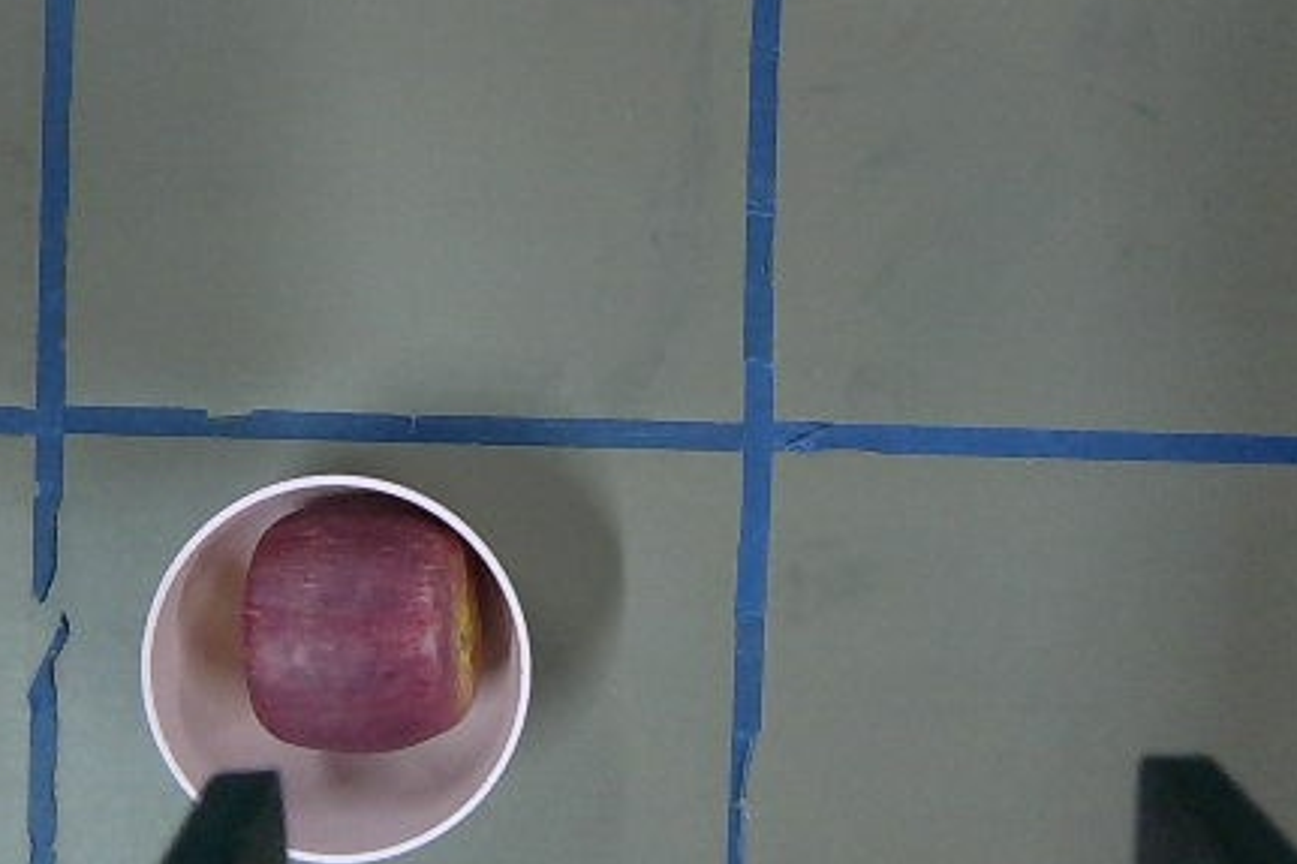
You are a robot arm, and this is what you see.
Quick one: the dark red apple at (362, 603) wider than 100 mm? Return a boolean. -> False
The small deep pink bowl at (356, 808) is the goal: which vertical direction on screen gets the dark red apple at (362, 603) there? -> Down.
